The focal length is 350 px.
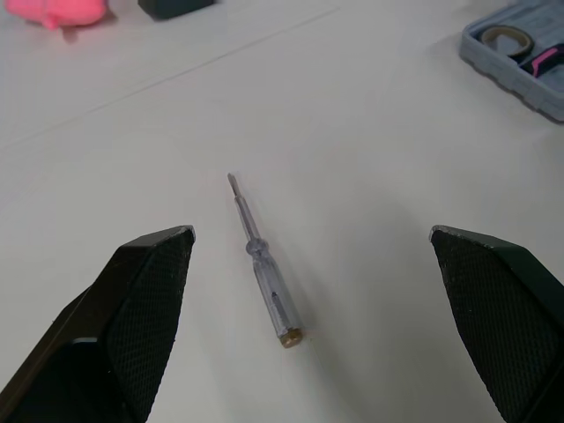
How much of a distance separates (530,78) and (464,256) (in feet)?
0.800

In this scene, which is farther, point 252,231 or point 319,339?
point 252,231

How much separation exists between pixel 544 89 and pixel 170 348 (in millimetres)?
298

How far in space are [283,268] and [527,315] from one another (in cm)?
16.1

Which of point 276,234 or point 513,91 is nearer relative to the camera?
point 276,234

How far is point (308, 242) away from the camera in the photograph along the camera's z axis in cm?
22.3

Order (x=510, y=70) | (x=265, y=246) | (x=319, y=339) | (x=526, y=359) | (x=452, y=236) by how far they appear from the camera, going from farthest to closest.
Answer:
(x=510, y=70) → (x=265, y=246) → (x=319, y=339) → (x=452, y=236) → (x=526, y=359)

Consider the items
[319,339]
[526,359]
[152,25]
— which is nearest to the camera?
[526,359]

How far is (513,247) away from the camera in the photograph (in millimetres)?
74

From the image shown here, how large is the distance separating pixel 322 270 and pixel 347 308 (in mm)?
28

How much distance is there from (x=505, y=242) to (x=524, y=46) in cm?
29.3

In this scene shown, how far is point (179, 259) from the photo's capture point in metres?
0.089

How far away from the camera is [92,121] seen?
12.30 inches

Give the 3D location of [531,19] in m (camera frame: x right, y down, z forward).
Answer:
(0.218, -0.167, 0.302)

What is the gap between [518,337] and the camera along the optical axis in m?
0.065

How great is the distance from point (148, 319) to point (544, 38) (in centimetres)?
36.8

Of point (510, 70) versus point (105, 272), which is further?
point (510, 70)

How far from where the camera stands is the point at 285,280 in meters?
0.212

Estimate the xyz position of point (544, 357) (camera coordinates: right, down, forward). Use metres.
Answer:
(0.045, 0.025, 0.059)

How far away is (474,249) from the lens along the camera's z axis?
0.080 metres

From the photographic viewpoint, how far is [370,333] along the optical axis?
0.187 meters

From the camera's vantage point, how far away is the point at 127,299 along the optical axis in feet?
0.201

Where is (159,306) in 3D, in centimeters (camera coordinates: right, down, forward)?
(-2.7, 2.1, 7.5)
